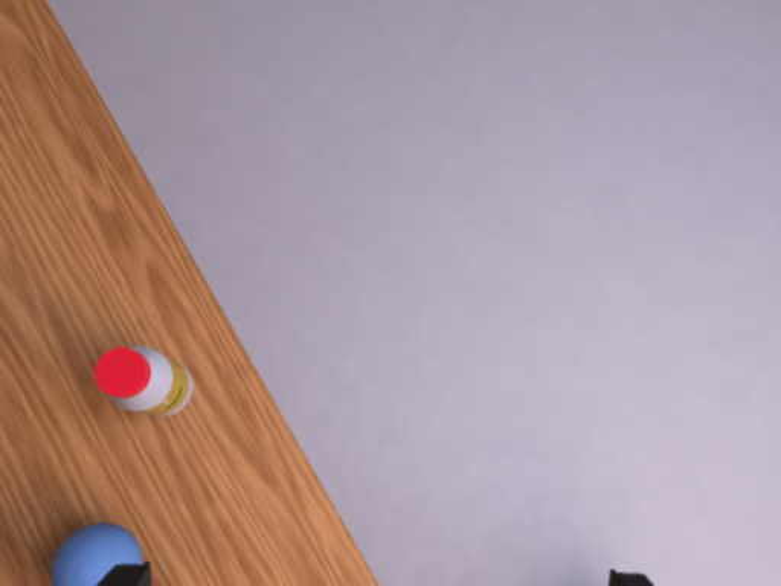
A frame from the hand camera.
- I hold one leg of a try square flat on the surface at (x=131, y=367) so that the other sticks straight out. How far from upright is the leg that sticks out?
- 0 deg
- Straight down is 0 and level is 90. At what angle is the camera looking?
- 14 deg
